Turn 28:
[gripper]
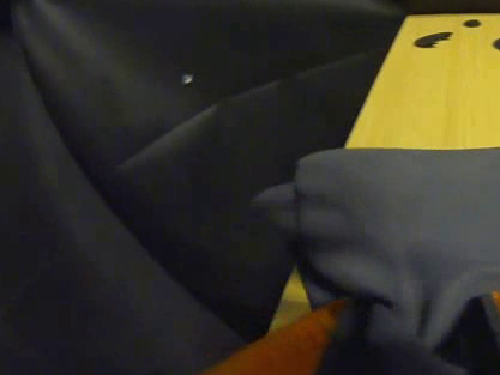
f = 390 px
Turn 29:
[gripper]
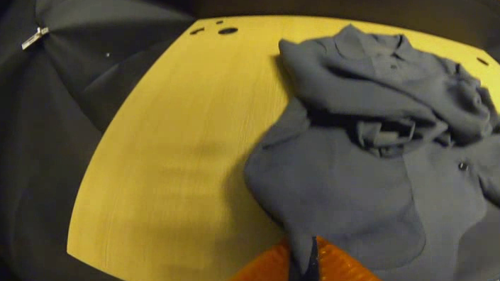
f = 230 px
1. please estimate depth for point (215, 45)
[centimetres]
48.6cm.
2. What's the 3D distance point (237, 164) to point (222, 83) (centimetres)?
18.2cm.
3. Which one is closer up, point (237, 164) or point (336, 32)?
Point (237, 164).
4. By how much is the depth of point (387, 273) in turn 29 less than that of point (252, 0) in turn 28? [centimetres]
27.2cm.
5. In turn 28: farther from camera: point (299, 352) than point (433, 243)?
No.
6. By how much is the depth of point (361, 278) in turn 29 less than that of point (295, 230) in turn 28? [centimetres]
10.1cm.
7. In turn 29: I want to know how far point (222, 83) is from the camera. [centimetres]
37.7cm.
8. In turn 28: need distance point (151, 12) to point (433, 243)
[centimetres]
40.9cm.
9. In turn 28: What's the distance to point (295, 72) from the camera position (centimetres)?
45.3cm.
